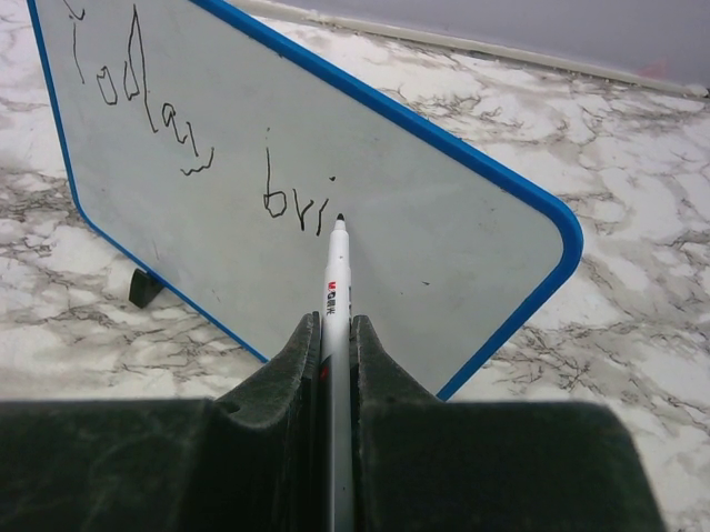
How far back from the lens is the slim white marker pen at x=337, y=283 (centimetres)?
Approx. 15.5 centimetres.
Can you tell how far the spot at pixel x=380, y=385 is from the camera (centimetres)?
Approx. 8.8 centimetres.
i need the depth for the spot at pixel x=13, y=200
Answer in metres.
Approx. 0.363 metres.
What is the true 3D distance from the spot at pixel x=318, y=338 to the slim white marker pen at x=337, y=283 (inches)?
Approx. 1.3 inches.
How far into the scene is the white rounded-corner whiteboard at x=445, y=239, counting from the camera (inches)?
Approx. 6.8 inches.
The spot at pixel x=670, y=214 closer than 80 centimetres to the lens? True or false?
True.
